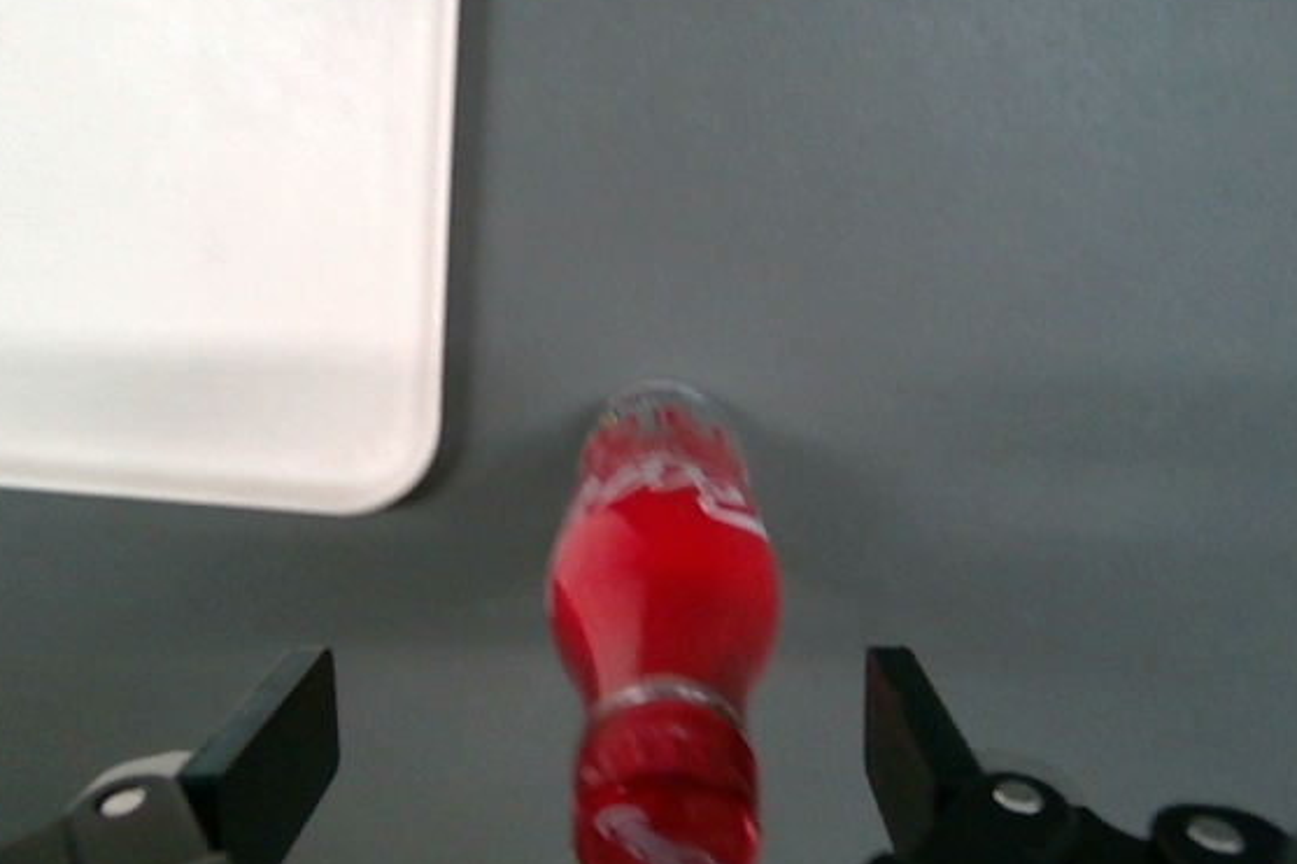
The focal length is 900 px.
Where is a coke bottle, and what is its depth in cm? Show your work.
Pixel: (664, 583)
Endpoints: (560, 648), (771, 648)
Span in the image = 771 - 560 = 211 px
Actual span ≈ 4.0 cm
Depth = focal length × actual span / span in the image = 900 × 4.0 / 211 = 17.1 cm
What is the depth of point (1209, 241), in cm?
28.4
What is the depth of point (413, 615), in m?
0.305
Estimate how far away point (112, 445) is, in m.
0.293
